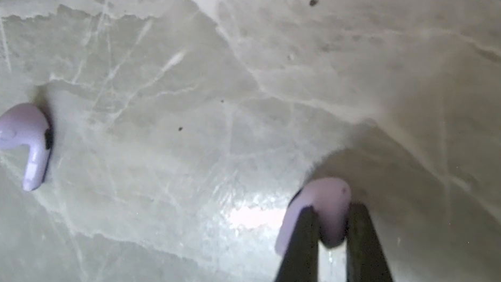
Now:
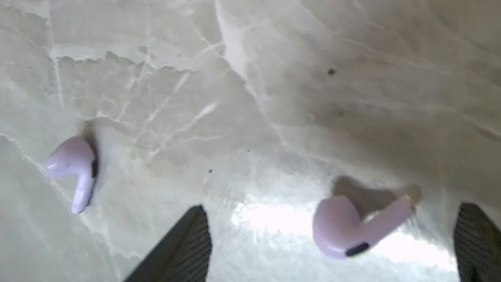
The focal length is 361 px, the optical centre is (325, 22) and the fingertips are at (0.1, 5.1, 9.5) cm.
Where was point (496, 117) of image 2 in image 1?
[499, 35]
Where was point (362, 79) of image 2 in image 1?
[347, 8]
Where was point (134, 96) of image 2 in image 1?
[91, 53]
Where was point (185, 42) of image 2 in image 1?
out of view
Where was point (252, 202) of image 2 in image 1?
[228, 159]
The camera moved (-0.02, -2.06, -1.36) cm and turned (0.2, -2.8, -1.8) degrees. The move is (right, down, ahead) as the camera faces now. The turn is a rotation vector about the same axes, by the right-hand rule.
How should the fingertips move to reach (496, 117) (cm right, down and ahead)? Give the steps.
Same point in image 1: (499, 35)
Lens distortion: small
Corrected for the turn = (499, 35) rotated by (-0.2, 2.8, 1.8) degrees = (521, 42)
Shift in y = 42 - 117 = -75 px
Pixels from centre = 42 - 22 = 20 px
Depth = (focal length × move down - pixels from centre × move ahead) / shift = (361 × (-2.06) - 20 × (-1.36)) / (-75) = (-743.66 - (-27.2)) / (-75) = -716.46 / (-75) = 9.6 cm
Right of the camera = (x - centre x) × depth / focal length = (496 - 325) × 9.6 / 361 = 4.5 cm
Down from the camera = (y - centre y) × depth / focal length = (117 - 22) × 9.6 / 361 = 2.5 cm
From the fingertips = (right, down, depth) - fingertips = (4.5, 2.5, 9.6) - (0.1, 5.1, 9.5) = (4.4, -2.6, 0.1) cm
Is that point where the fingertips would close? no
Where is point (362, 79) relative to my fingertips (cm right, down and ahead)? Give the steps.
Same point in image 1: (347, 8)
Lens distortion: small
Corrected for the turn = (347, 8) rotated by (-0.2, 2.8, 1.8) degrees = (365, 10)
Shift in y = 10 - 79 = -69 px
Pixels from centre = 10 - 22 = -12 px
Depth = (focal length × move down - pixels from centre × move ahead) / shift = (361 × (-2.06) - (-12) × (-1.36)) / (-69) = (-743.66 - 16.32) / (-69) = -759.98 / (-69) = 11.0 cm
Right of the camera = (x - centre x) × depth / focal length = (362 - 325) × 11.0 / 361 = 1.1 cm
Down from the camera = (y - centre y) × depth / focal length = (79 - 22) × 11.0 / 361 = 1.7 cm
From the fingertips = (right, down, depth) - fingertips = (1.1, 1.7, 11.0) - (0.1, 5.1, 9.5) = (1.0, -3.4, 1.5) cm
Is that point where the fingertips would close? no
